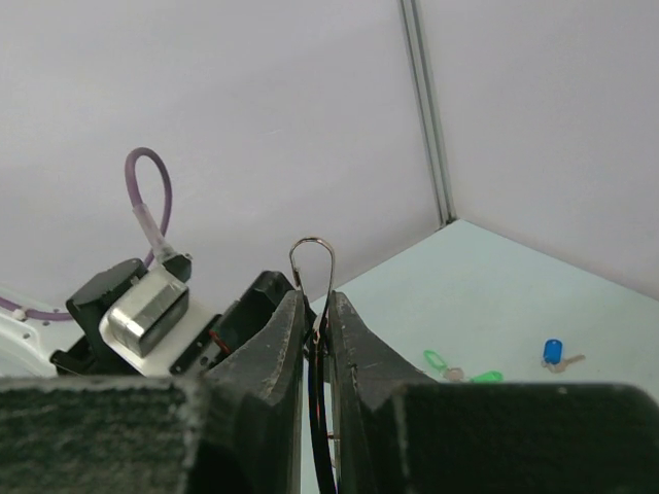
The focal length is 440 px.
<question>Pixel (619, 338): more than 100 centimeters from the lens or not?</question>
<answer>No</answer>
<question>I'd like the distance from the camera to pixel (50, 184). In cm, please.</question>
<answer>Around 68.9 centimeters</answer>
<question>Say whether pixel (1, 101) is located less than 39 centimeters from the camera that shot this.</question>
<answer>No</answer>
<question>Find the distance between pixel (399, 27) and the camera. In cm, please.</question>
<answer>Around 85.4 centimeters</answer>
<question>distance from pixel (50, 184) to pixel (619, 338), in cm?</question>
<answer>Around 88.4 centimeters</answer>
